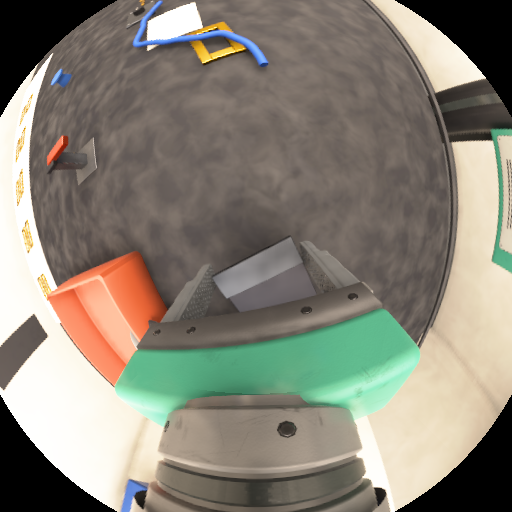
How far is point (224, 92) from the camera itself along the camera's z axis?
0.152 metres

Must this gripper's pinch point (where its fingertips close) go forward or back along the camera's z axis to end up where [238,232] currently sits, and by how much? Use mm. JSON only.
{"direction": "forward", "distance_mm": 33}

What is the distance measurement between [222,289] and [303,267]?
0.287ft

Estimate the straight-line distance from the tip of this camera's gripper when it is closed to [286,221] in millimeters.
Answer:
68

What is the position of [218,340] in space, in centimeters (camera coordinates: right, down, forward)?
(-1.4, 3.2, 6.1)

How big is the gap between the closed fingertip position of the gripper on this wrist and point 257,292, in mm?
32

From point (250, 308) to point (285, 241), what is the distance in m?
0.088

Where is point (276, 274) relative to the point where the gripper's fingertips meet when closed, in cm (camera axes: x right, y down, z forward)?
(1.9, 1.1, -1.2)

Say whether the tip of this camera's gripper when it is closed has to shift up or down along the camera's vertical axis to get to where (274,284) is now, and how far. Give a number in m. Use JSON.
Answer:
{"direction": "down", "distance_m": 0.023}

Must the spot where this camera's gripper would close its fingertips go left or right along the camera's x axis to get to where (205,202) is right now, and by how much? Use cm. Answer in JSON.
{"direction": "left", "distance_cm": 6.4}

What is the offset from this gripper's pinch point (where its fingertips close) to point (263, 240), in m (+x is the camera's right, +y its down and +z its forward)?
(0.008, -0.027, 0.036)

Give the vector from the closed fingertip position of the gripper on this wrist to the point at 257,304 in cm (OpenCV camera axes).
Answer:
(0.1, 4.7, 0.8)

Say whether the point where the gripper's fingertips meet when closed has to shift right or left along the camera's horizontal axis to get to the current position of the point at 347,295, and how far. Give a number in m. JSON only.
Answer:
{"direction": "right", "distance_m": 0.037}

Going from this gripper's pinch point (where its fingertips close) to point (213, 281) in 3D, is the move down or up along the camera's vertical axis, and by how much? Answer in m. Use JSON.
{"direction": "down", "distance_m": 0.019}

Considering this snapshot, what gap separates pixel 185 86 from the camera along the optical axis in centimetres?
14.4

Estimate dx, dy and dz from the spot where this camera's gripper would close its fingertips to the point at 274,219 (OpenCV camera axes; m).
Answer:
(0.022, -0.053, 0.027)

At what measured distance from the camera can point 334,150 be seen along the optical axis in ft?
0.588

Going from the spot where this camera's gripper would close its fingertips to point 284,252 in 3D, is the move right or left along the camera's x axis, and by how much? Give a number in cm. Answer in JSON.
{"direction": "right", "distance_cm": 2.6}

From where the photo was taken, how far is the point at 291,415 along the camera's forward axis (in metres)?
0.026

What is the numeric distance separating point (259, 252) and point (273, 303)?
0.215 ft
